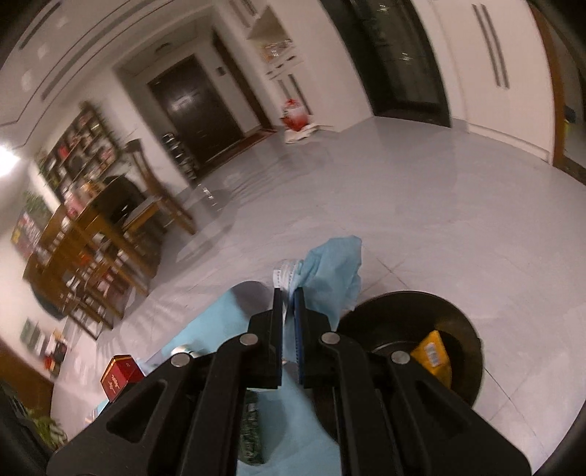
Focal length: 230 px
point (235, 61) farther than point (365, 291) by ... 6.6 ft
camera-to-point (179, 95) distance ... 10.6 ft
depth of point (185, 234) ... 6.0 ft
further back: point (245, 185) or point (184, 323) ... Point (245, 185)
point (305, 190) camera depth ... 4.6 ft
